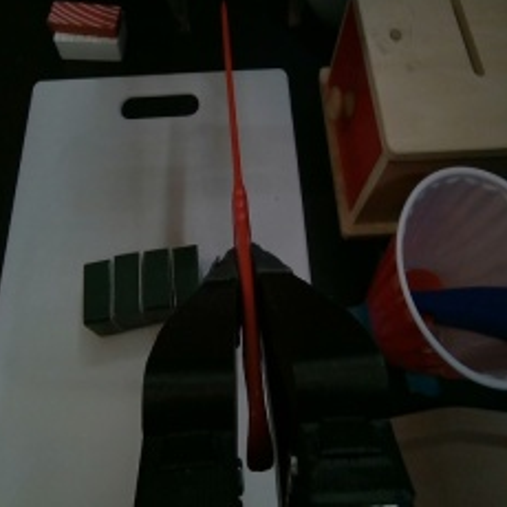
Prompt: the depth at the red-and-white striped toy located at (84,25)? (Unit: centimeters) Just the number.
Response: 37.0

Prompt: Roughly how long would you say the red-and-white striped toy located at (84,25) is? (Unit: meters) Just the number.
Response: 0.078

